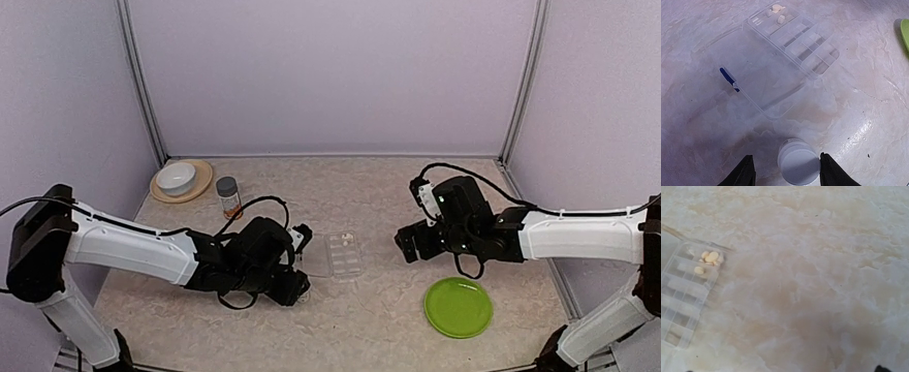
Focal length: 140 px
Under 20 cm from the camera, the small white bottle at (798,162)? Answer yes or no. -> yes
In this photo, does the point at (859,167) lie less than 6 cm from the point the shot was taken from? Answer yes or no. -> no
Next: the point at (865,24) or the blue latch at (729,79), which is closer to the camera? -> the blue latch at (729,79)
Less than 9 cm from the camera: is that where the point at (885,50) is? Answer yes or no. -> no
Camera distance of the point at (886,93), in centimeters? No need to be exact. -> 16 cm
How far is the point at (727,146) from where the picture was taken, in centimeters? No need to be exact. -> 14 cm
